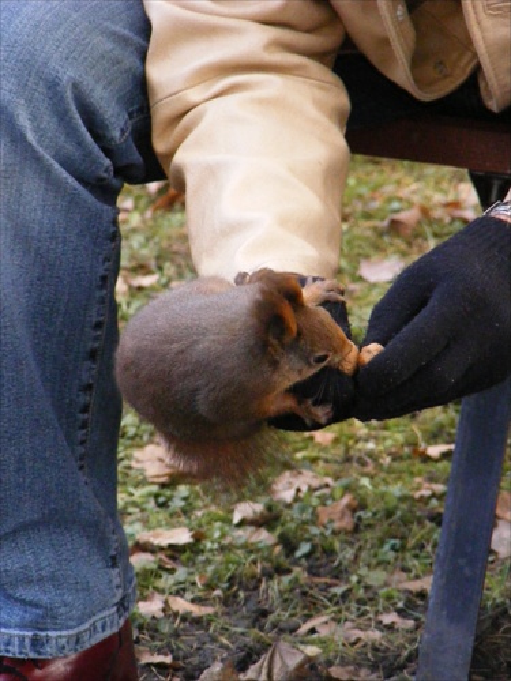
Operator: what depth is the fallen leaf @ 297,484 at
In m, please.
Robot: Roughly 2.072m from the viewpoint.
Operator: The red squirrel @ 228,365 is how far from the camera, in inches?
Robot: It's about 46.9in away.
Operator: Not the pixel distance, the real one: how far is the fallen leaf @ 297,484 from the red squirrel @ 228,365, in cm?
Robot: Somewhere around 89.5cm.
